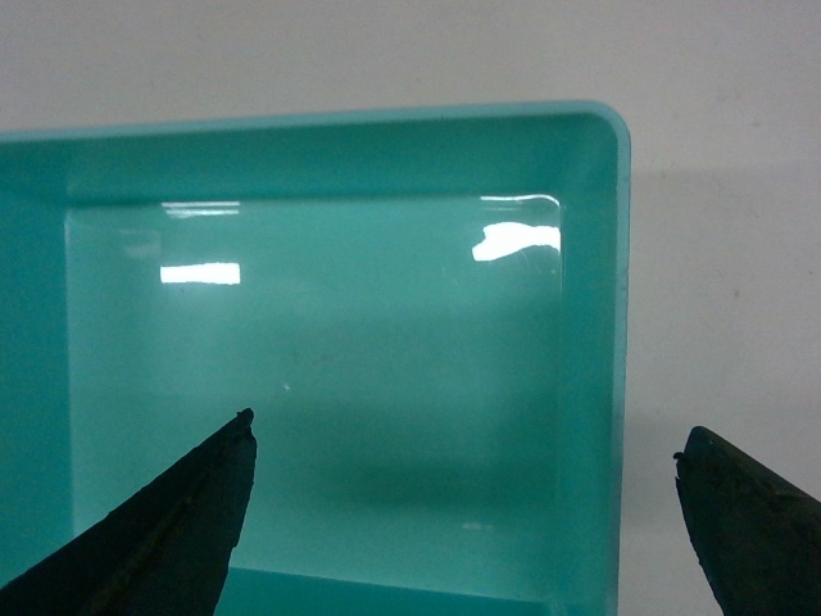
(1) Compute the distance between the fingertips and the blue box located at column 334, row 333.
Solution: 7.5 inches
